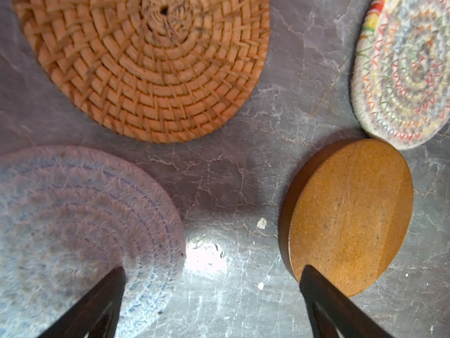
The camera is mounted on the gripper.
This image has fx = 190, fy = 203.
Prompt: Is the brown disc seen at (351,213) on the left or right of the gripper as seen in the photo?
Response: right

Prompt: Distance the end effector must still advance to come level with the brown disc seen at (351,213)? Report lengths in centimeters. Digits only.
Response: 3.9

